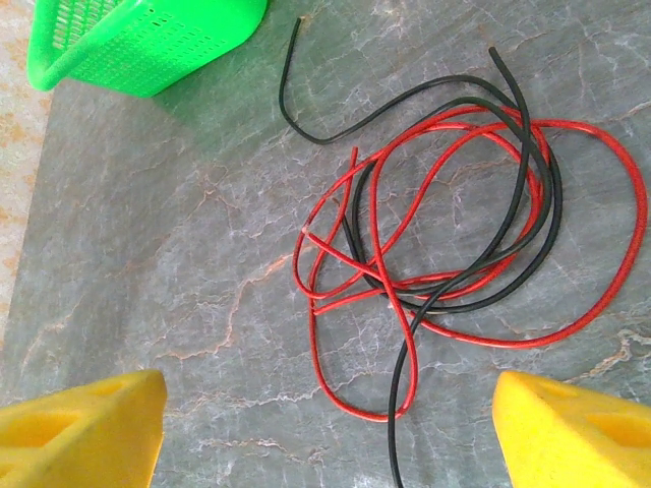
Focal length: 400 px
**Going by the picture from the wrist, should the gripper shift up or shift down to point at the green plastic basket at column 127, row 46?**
up

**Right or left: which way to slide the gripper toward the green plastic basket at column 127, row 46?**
left

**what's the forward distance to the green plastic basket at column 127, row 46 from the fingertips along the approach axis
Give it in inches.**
roughly 10.7 inches

